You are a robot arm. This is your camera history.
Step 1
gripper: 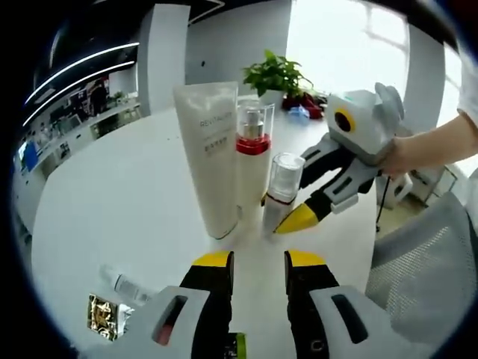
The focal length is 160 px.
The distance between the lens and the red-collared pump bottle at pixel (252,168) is 0.16m.
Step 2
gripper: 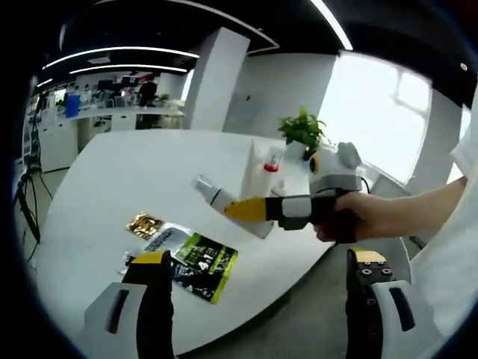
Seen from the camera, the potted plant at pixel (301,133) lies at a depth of 0.99m.
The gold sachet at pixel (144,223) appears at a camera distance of 0.26m.
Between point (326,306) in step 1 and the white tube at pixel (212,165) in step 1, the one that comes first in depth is point (326,306) in step 1.
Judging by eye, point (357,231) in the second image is 0.17m from the camera.
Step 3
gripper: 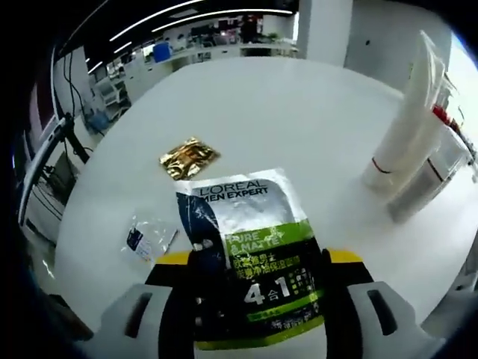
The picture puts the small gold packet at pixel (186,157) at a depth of 0.19m.
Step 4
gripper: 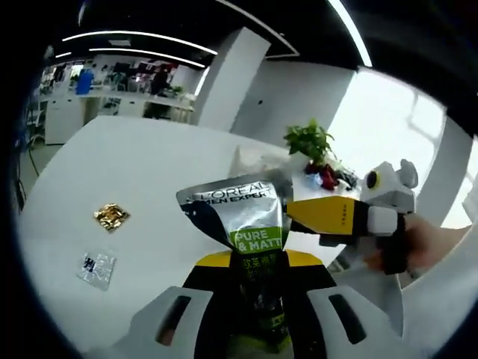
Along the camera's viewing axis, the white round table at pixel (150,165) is 0.41m out.
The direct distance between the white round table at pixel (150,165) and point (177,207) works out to 0.21m.
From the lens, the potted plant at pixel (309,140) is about 1.00m away.
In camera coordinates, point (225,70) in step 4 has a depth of 2.15m.
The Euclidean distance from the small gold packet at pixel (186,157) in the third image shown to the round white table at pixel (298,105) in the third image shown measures 0.23m.
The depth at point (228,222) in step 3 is 0.13m.
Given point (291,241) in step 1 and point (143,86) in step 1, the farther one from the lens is point (143,86) in step 1.
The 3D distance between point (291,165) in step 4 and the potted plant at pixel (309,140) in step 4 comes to 0.22m.
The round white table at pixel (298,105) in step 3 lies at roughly 0.28m from the camera.
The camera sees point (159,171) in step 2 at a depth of 0.46m.
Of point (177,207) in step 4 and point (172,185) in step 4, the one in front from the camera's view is point (177,207) in step 4.
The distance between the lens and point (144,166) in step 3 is 0.18m.
